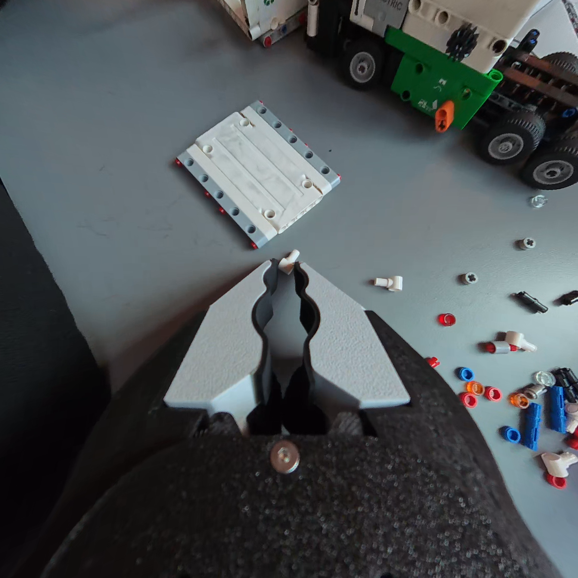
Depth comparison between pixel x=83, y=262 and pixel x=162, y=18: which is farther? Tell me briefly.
That's pixel x=162, y=18.
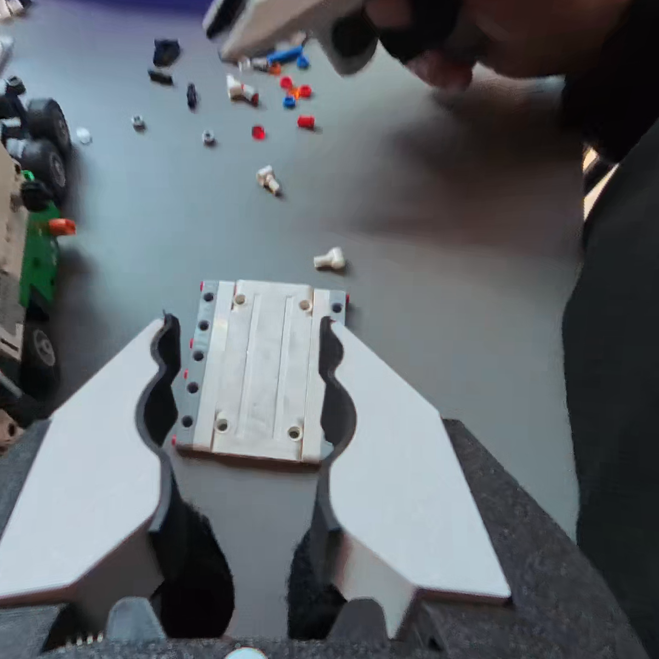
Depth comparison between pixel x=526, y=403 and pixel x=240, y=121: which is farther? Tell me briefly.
That's pixel x=240, y=121.
